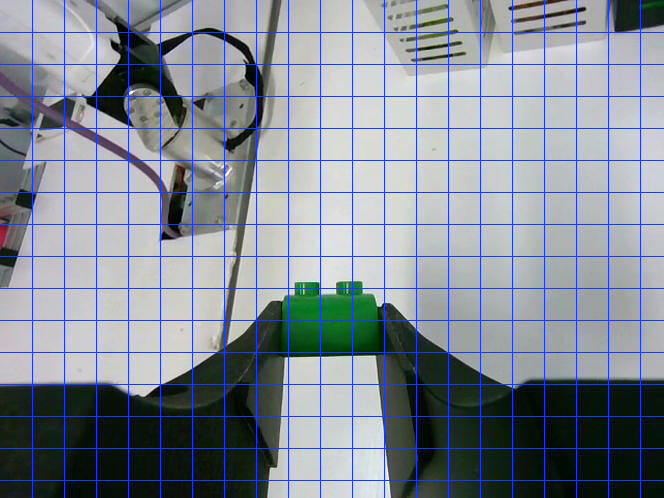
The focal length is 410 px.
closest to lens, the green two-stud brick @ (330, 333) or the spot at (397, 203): the green two-stud brick @ (330, 333)
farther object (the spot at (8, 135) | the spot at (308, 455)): the spot at (8, 135)
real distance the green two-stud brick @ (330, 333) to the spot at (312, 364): 0.234 metres
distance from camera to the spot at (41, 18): 0.303 metres
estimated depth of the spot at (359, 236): 0.366 metres
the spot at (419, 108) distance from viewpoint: 0.373 metres
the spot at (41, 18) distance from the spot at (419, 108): 0.308 metres
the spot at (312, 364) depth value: 0.353 metres
